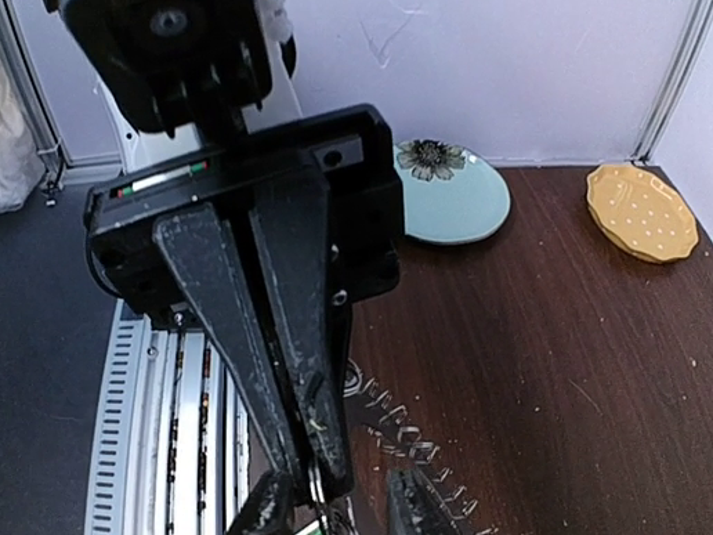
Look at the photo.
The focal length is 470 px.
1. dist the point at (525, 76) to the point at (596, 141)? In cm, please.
21.5
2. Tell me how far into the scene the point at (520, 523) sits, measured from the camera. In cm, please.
37.2
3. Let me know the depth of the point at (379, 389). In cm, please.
45.3
